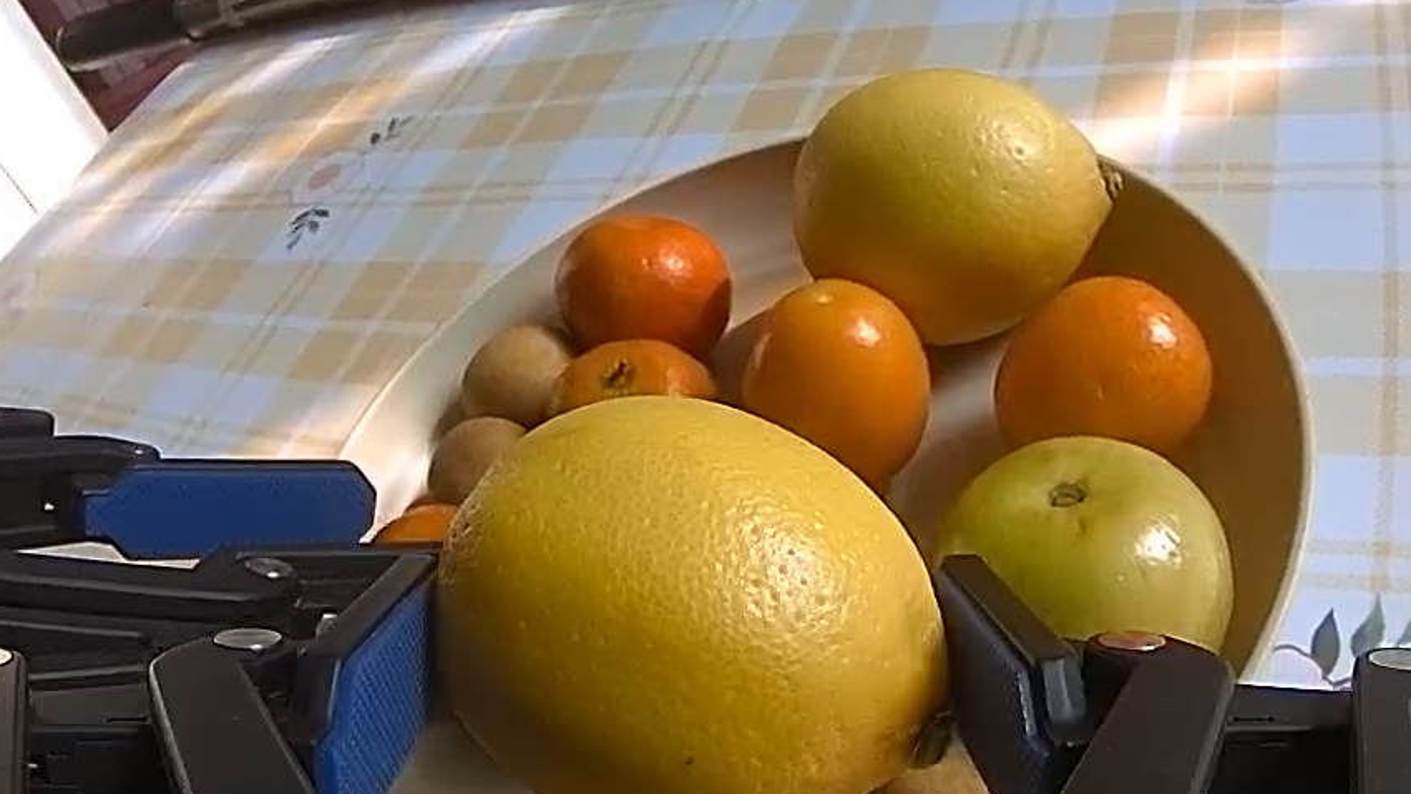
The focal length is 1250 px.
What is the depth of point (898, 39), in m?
0.36
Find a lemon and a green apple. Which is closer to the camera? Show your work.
Lemon: pixel (688, 633), depth ≈ 11.0 cm
Green apple: pixel (1103, 535), depth ≈ 16.5 cm
Comparison: 11.0 < 16.5
Closer to the camera: lemon
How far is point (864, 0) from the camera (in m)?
0.39
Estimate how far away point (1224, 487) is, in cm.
19.1
